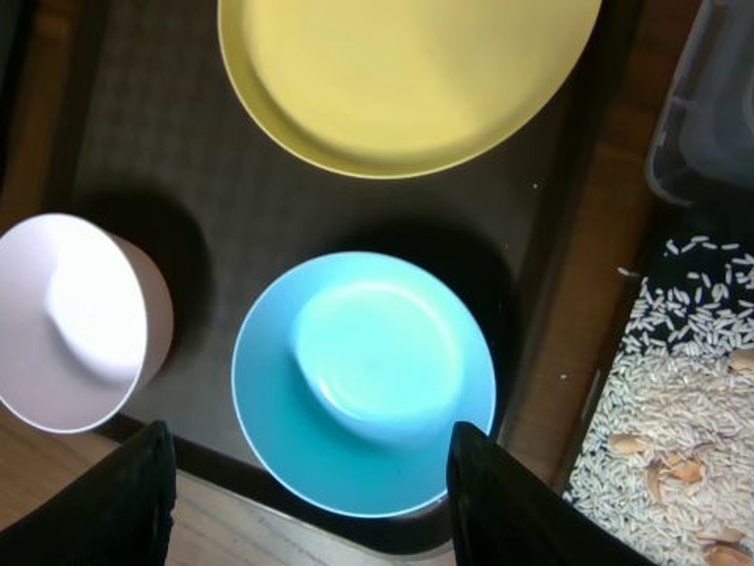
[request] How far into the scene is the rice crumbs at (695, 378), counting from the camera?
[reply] 8.9 inches.
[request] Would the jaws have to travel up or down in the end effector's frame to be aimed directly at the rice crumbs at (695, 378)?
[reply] Down.
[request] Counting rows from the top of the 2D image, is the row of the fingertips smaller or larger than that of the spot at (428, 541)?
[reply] Smaller.
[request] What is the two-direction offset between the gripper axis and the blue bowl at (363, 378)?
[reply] 1.2 inches right, then 3.4 inches down.
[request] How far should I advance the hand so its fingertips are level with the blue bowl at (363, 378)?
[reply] 5.9 inches.
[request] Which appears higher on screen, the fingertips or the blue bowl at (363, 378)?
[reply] The blue bowl at (363, 378).
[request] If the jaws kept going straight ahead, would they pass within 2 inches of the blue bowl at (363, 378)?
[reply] No.
